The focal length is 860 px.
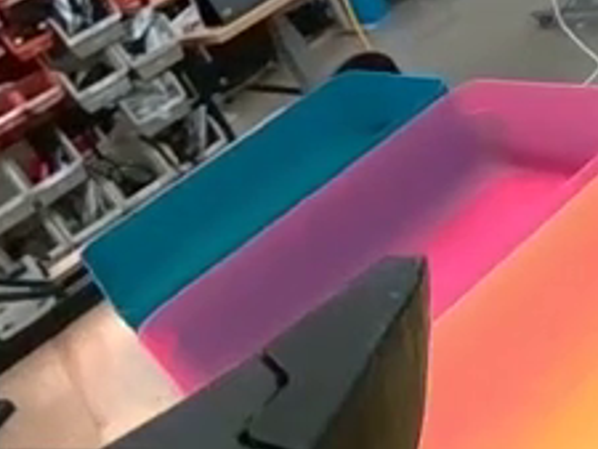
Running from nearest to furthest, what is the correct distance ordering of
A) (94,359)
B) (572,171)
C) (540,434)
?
(540,434) → (572,171) → (94,359)

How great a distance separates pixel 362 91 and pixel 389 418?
2.136 feet

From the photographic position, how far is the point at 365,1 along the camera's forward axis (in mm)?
4865

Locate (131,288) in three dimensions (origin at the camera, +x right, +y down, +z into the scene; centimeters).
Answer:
(-12.3, 4.6, 70.7)

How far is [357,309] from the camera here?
0.085 metres

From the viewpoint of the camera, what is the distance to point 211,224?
2.378 feet

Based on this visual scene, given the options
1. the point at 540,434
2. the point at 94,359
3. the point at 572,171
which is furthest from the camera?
the point at 94,359

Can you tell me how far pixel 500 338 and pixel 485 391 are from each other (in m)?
0.023

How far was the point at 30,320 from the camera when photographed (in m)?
0.769

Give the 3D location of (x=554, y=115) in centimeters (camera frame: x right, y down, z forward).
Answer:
(14.9, -6.3, 48.1)

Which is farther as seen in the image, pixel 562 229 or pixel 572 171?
pixel 572 171

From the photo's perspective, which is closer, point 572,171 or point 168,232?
point 572,171

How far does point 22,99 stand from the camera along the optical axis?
234.7 centimetres

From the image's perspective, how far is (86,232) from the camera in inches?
93.90

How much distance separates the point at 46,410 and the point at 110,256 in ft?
0.392

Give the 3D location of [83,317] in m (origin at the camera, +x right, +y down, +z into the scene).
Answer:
(-0.170, 0.074, 0.769)

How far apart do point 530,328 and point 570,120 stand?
15.5 centimetres

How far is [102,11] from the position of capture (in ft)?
7.670

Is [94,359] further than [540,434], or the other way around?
[94,359]

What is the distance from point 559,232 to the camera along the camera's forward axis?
37.2 centimetres

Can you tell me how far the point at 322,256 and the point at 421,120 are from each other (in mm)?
106

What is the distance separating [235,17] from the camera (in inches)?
93.01

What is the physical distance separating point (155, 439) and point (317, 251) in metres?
0.473
